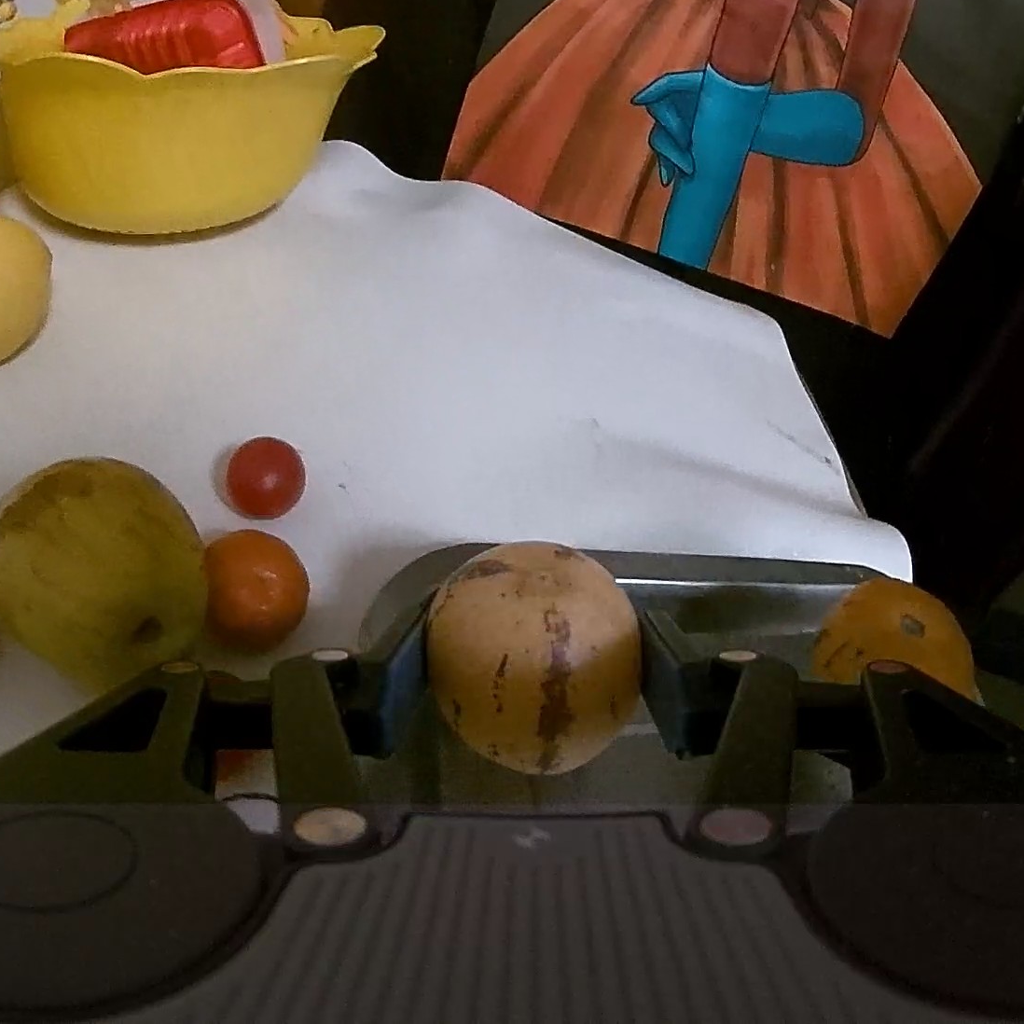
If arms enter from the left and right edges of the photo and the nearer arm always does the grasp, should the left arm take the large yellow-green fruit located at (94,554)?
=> yes
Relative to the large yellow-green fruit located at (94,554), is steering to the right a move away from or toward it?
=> away from
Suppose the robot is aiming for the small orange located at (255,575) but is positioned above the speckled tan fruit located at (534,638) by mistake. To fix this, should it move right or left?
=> left
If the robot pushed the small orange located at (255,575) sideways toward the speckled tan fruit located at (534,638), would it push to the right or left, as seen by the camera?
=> right
